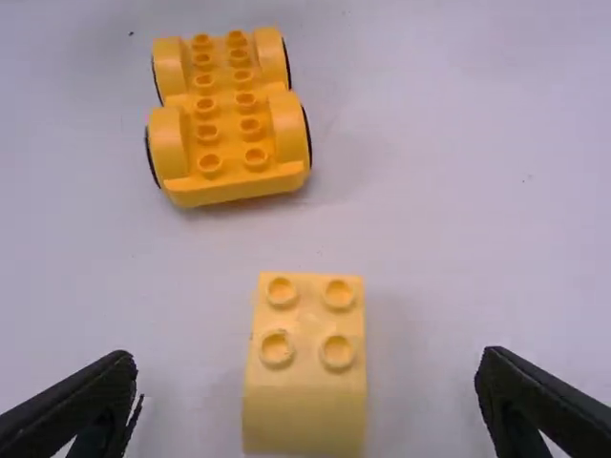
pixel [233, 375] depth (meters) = 0.117
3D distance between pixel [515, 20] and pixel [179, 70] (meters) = 0.204
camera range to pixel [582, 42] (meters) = 0.214
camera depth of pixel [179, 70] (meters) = 0.156
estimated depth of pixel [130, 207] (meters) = 0.153
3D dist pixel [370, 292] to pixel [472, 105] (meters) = 0.116
